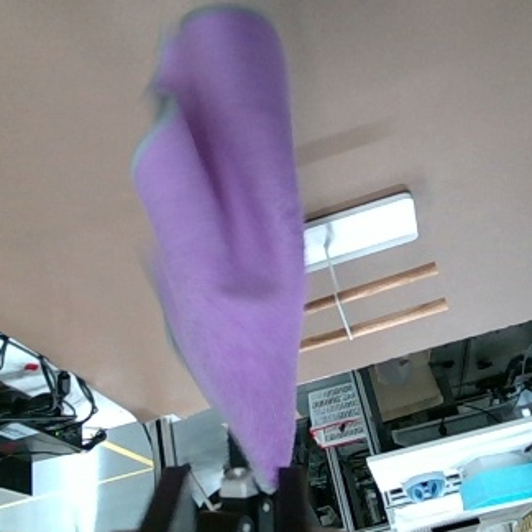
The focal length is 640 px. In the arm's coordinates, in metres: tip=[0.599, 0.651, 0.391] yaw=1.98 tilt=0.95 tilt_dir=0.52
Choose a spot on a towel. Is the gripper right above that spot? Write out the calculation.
Towel: at (232, 247)
Spot straight below the gripper: above the image
Offset right in the image ≈ 0.012 m
Offset up in the image ≈ -0.077 m
Image right, in the arm's axes = (cos(yaw), sin(yaw)) = (cos(1.98), sin(1.98)) = (-0.398, 0.917)
Image up, in the arm's axes = (-sin(yaw), cos(yaw)) = (-0.917, -0.398)
Move = offset right × image right + offset up × image up = 0.012 × (-0.398, 0.917) + (-0.077) × (-0.917, -0.398) = (0.066, 0.042) m
New position = tip + move = (0.599, 0.651) + (0.066, 0.042) = (0.665, 0.693) m
Length of the move = √(0.066² + 0.042²) = 0.078 m
Lined up (within 0.02 m)? 0.078 ≥ 0.02, so no
